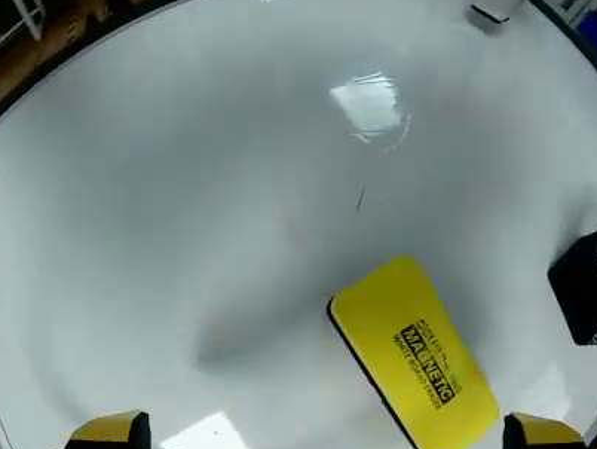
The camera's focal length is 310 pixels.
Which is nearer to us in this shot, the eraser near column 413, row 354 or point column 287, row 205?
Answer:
the eraser near column 413, row 354
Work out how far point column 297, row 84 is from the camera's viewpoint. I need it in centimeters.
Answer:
21.9 centimeters
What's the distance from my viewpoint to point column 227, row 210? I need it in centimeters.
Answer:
18.3 centimeters
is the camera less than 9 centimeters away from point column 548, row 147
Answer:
no
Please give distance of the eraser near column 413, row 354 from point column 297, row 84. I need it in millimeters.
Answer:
196 millimeters
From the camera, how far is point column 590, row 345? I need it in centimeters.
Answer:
15.4 centimeters
